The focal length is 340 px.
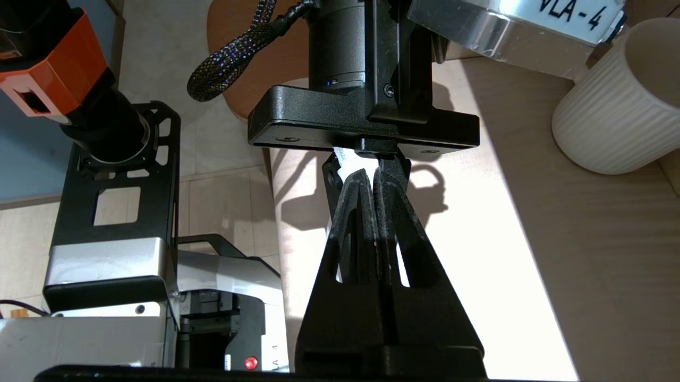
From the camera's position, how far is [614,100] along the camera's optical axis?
26.1cm

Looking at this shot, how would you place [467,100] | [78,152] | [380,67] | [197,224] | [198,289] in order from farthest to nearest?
1. [197,224]
2. [198,289]
3. [78,152]
4. [467,100]
5. [380,67]

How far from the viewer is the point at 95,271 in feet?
1.440

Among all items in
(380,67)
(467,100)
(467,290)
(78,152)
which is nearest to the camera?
(380,67)

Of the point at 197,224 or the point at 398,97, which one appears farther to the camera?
the point at 197,224

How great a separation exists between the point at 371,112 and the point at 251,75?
27.00 inches

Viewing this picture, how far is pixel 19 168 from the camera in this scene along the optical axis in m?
1.015

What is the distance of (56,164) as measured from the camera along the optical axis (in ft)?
3.373

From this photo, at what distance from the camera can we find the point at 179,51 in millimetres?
1520

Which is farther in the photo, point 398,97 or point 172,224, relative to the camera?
point 172,224

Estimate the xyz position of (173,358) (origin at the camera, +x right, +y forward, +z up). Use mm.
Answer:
(-233, 462, -229)

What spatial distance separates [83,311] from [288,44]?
2.103ft

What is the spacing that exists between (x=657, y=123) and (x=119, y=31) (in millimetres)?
1927

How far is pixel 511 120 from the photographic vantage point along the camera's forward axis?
13.53 inches

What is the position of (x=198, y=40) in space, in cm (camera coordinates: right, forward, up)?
(-66.0, 154.1, 68.5)

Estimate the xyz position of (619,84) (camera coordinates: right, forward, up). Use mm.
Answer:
(206, 254, 80)

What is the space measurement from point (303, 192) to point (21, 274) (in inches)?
53.02

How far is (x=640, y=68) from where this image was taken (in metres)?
0.285

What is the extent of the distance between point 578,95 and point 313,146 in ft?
0.861

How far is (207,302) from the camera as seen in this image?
0.818 meters

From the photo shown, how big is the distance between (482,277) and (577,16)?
235mm

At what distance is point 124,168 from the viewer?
50.6 centimetres

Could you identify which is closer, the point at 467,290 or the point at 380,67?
the point at 380,67
